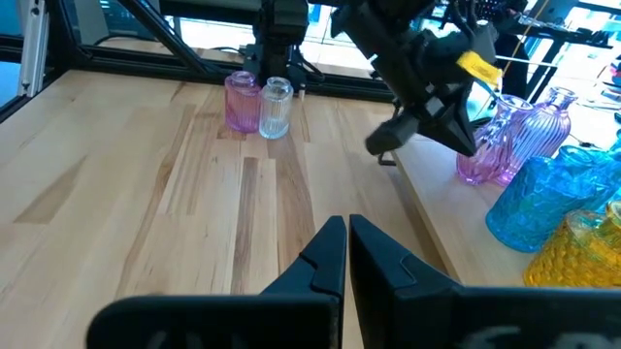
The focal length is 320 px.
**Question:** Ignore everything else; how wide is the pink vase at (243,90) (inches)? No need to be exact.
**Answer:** The pink vase at (243,90) is approximately 2 inches in width.

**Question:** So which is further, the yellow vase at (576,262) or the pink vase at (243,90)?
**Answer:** When the yellow vase at (576,262) and the pink vase at (243,90) are compared by camera distance, the farther is the pink vase.

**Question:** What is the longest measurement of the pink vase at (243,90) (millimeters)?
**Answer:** Along its longest axis, the pink vase at (243,90) measures 91 millimeters.

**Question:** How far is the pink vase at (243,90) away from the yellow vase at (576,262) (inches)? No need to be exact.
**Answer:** The direct distance between the pink vase at (243,90) and the yellow vase at (576,262) works out to 17 inches.

